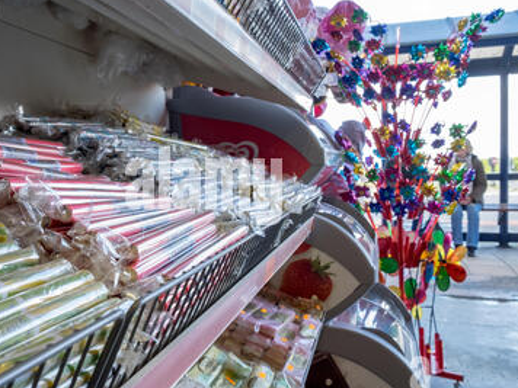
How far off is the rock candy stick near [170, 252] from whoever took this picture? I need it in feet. I'd estimate 3.0 feet.
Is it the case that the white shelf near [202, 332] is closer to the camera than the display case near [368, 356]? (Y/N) Y
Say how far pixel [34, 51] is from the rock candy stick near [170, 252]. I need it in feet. 2.4 feet
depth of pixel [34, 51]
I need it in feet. It's 4.6 feet away.
